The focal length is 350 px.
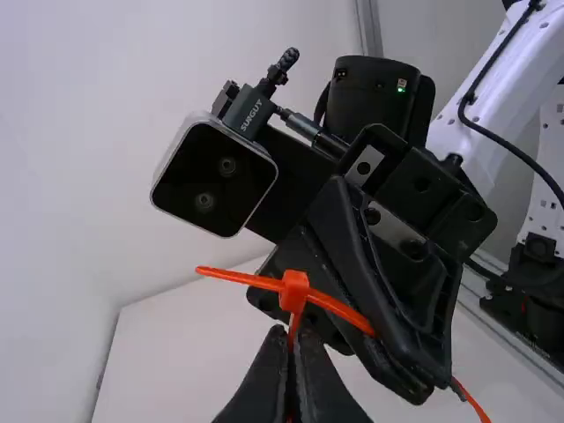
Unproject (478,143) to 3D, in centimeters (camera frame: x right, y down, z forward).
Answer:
(14.3, -5.4, 25.9)

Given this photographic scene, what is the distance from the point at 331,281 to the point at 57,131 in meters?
0.818

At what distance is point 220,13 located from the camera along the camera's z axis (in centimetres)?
72.7

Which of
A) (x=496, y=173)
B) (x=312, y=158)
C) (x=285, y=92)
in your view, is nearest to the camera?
(x=312, y=158)

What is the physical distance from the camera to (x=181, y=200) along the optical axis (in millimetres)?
146

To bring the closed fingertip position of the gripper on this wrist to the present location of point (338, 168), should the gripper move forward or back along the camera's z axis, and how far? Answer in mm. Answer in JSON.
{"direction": "forward", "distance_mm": 66}

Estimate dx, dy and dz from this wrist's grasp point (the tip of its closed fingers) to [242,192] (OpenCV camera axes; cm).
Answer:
(-2.1, -4.4, 5.8)

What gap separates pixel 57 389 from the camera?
571 millimetres

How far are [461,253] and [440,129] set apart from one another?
0.168 meters

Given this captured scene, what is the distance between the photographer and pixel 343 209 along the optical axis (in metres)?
0.125

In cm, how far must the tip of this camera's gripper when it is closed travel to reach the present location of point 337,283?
2.4

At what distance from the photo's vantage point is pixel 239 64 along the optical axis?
2.542ft

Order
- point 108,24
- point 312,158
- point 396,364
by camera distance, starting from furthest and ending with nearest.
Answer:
point 108,24 > point 312,158 > point 396,364

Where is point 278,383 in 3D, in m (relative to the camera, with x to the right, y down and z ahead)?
(-0.002, 0.031, 0.063)

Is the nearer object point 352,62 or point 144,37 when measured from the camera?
point 352,62

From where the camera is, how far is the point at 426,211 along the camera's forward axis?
159 millimetres

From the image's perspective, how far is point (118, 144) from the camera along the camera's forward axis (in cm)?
76.5

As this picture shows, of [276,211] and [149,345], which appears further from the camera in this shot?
[149,345]

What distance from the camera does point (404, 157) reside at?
0.158 m

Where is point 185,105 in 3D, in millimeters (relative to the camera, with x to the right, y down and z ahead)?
(-235, -247, 774)

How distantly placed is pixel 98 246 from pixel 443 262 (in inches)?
34.47

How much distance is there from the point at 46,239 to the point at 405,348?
820 millimetres

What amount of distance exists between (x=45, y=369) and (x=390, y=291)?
2.214ft

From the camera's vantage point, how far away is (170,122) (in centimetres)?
77.9

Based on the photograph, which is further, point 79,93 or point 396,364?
point 79,93

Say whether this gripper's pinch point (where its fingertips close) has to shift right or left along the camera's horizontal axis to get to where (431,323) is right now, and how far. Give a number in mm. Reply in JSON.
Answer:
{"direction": "right", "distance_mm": 40}

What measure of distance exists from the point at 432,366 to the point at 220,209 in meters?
0.103
